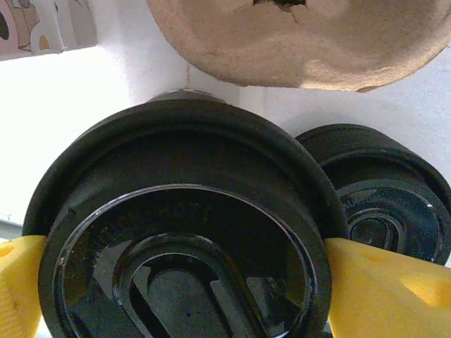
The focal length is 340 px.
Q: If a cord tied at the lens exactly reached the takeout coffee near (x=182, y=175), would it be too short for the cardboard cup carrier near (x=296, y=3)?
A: Yes
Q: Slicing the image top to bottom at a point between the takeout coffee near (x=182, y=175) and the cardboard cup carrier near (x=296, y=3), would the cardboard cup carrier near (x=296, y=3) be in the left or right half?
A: Right
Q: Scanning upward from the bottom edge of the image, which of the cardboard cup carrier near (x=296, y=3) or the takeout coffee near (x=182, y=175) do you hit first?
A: The takeout coffee
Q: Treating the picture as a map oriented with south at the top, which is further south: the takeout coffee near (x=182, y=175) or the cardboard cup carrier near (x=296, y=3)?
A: The cardboard cup carrier
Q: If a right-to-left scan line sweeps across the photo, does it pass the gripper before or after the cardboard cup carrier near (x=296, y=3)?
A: After
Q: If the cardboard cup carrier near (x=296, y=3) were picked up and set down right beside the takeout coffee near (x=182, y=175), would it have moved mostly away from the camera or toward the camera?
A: Toward the camera
